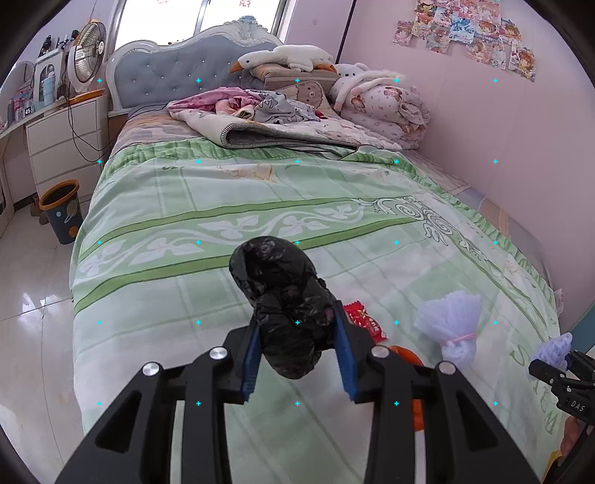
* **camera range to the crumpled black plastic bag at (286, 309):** 0.104 meters.
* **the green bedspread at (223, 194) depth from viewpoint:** 0.311 meters.
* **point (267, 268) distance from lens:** 0.104 meters.
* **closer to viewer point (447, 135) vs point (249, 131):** Point (249, 131).
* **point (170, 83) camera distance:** 1.058 meters.
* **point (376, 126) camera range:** 1.156 meters.
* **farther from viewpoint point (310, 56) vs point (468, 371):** Point (310, 56).
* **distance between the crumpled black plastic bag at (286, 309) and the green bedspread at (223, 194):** 0.256 meters.
